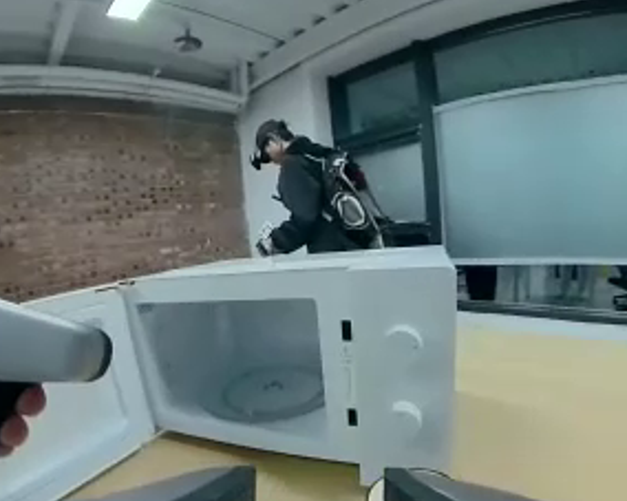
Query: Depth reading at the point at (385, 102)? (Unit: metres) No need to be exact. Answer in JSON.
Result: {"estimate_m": 2.8}
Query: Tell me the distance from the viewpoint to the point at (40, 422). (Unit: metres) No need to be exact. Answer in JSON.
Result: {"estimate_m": 0.3}
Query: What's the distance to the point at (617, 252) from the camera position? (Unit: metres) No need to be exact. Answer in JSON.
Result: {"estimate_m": 1.7}
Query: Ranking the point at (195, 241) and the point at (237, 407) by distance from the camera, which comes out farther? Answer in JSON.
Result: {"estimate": "point at (195, 241)"}
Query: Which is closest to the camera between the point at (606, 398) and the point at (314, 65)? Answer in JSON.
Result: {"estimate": "point at (606, 398)"}
